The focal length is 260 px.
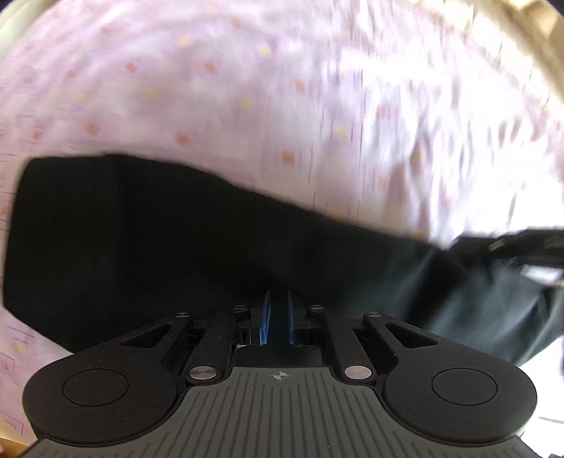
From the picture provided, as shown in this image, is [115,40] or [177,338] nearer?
[177,338]

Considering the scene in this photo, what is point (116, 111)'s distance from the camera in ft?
0.50

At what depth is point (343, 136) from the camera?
0.18 metres

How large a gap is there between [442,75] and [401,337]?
326 mm

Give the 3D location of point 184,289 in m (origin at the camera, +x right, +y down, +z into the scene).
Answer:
(-0.056, 0.031, 0.142)

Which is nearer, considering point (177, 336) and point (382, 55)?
point (177, 336)

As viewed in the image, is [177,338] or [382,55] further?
[382,55]

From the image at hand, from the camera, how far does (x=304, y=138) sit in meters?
0.18

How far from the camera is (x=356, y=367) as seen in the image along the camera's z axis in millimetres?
60

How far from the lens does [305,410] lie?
0.156 ft

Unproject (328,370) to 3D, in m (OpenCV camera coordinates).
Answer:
(0.012, 0.035, 0.061)

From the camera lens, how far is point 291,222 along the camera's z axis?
0.515 ft

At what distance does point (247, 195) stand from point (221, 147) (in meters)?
0.04

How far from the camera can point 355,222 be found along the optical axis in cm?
17.4

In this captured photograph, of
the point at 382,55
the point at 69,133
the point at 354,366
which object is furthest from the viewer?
the point at 382,55

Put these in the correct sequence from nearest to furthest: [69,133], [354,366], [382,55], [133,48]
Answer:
[354,366] → [69,133] → [133,48] → [382,55]

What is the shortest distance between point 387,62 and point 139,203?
26.7 cm

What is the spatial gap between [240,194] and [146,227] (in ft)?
0.20

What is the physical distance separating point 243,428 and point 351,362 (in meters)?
0.03

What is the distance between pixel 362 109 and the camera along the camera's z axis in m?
0.19

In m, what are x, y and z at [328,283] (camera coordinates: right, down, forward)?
(0.027, 0.029, 0.154)

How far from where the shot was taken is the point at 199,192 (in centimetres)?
15.1

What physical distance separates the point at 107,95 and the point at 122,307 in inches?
6.31
